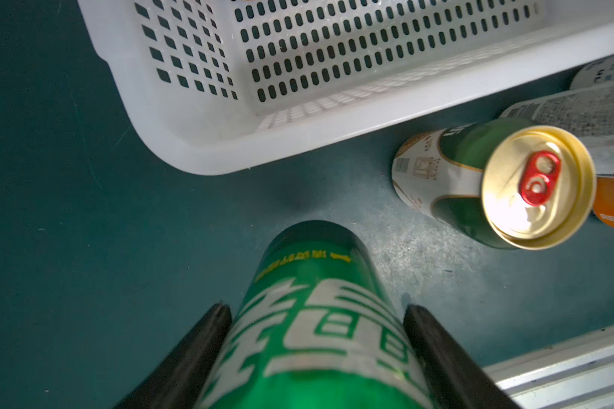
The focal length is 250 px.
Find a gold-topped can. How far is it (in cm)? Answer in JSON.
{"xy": [501, 177], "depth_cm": 11.7}
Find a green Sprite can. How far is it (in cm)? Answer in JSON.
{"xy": [315, 349], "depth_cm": 5.7}
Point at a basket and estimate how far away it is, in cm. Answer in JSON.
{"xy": [248, 82], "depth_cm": 21.2}
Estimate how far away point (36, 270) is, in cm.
22.4
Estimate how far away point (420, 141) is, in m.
0.187
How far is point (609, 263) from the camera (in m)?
0.242
